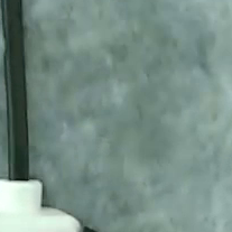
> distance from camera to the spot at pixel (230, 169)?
143 mm.
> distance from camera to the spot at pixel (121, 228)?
135 mm.
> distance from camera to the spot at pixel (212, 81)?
139 mm.
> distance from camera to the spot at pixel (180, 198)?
139 mm.
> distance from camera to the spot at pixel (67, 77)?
126 mm.
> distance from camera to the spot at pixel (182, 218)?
140 mm.
